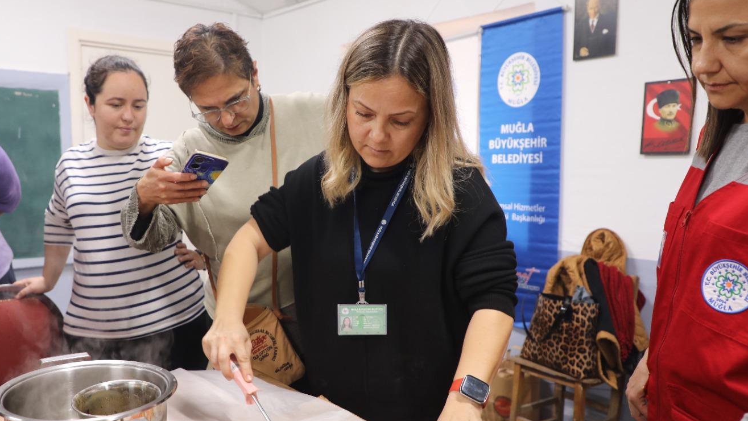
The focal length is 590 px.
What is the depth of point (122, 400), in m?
1.182
